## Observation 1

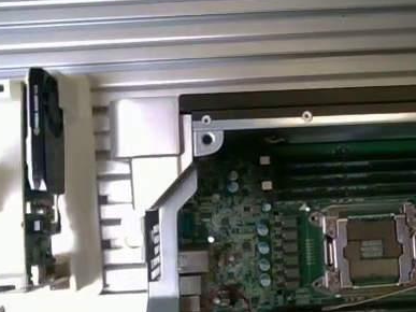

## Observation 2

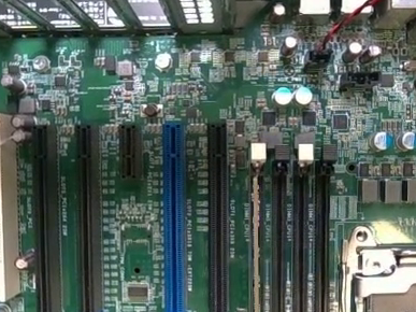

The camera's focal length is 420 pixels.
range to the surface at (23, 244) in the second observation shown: 20.6 cm
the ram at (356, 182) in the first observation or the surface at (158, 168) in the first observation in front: the surface at (158, 168) in the first observation
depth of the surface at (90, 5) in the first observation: 40.1 cm
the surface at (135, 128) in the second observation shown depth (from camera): 20.1 cm
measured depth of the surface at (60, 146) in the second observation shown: 20.7 cm
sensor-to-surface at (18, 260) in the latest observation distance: 19.7 cm
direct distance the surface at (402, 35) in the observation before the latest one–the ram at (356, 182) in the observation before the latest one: 14.7 cm
